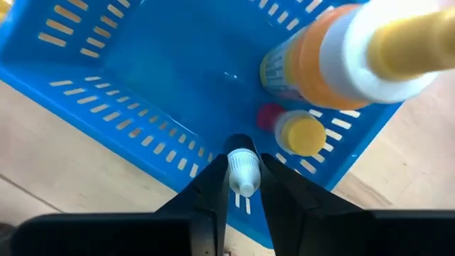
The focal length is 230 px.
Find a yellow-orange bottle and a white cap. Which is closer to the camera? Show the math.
Yellow-orange bottle: pixel (354, 62), depth ~ 5.9 cm
White cap: pixel (242, 157), depth ~ 10.0 cm
Comparison: 5.9 < 10.0
Answer: yellow-orange bottle
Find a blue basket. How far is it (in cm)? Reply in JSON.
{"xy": [103, 57], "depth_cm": 14.2}
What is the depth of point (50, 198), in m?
0.162
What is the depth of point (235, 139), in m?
0.135
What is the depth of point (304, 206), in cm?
6.2
